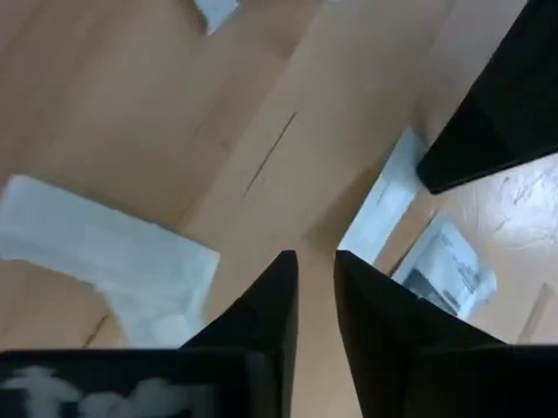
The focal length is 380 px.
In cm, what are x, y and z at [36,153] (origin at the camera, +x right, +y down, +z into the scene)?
(-6.4, -1.5, 10.1)

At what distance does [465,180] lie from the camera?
139mm

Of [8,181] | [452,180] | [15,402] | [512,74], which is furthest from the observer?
[452,180]

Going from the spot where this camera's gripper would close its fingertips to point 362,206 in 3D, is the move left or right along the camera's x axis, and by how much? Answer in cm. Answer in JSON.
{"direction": "right", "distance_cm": 1.8}

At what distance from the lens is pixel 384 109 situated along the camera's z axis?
14.3 centimetres

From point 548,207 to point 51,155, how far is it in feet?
0.714

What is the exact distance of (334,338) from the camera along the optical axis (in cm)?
14.5

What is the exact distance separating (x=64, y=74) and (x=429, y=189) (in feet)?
0.434

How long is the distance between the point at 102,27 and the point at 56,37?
0.47 inches

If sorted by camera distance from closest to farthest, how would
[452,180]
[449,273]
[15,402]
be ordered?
[15,402]
[452,180]
[449,273]

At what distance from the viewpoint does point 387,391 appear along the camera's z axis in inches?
2.75

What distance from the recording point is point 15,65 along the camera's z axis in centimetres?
9.7

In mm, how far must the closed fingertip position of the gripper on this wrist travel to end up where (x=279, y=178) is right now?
37

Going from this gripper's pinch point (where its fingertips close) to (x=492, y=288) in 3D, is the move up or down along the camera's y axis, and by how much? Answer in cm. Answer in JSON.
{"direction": "down", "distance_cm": 2.0}

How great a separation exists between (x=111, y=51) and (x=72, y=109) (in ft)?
0.063

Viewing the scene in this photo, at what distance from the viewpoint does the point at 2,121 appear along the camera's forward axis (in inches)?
3.84

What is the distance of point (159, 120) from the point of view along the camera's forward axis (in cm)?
11.2

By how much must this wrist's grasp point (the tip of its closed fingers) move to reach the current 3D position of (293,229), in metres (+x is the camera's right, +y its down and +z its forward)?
(-0.008, -0.011, 0.024)

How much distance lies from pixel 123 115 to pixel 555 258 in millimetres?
216

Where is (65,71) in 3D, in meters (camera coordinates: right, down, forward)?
(-0.057, -0.037, 0.102)

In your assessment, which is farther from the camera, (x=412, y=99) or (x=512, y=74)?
(x=412, y=99)

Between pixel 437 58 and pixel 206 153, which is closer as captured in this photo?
pixel 206 153

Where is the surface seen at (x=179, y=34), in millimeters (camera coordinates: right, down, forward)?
(-29, -52, 112)

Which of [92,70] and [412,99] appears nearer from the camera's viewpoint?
[92,70]

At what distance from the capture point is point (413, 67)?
0.147 meters

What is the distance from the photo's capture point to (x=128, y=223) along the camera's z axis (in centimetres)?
11.2
